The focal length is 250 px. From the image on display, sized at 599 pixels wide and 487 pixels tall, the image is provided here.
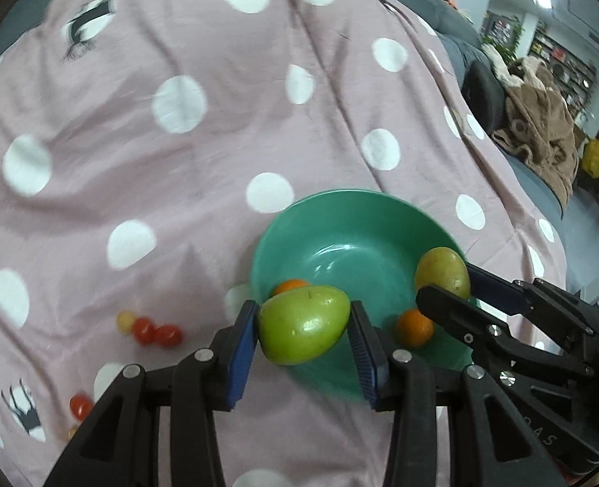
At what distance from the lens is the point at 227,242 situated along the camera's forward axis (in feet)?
0.953

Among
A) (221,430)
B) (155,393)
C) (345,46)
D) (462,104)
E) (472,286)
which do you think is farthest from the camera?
(462,104)

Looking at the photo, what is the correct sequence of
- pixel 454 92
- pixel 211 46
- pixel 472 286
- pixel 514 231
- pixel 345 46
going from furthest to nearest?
pixel 454 92, pixel 514 231, pixel 345 46, pixel 211 46, pixel 472 286

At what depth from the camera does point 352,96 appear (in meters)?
0.358

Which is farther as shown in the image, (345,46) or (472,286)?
(345,46)

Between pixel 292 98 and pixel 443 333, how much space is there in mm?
381

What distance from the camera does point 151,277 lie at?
243 mm

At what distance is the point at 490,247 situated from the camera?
0.335m

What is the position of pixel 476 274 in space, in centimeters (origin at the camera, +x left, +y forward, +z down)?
(-11.0, 12.8, 1.9)

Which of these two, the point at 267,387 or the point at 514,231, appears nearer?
the point at 267,387

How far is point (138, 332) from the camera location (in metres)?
0.205

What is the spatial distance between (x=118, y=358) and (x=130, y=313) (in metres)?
0.055

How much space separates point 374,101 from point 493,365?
413 millimetres

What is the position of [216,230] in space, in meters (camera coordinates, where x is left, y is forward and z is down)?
(0.103, 0.300, -0.017)

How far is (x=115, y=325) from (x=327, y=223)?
27.4cm

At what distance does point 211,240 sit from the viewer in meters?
0.278

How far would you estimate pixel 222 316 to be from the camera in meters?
0.219

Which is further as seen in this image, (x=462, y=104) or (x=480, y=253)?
(x=462, y=104)

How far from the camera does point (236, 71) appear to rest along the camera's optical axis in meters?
0.260

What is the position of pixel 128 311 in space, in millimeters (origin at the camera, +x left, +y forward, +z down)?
(186, 220, 74)

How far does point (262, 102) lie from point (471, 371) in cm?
37.4

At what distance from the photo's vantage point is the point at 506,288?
0.112 metres

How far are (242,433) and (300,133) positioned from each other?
0.401m
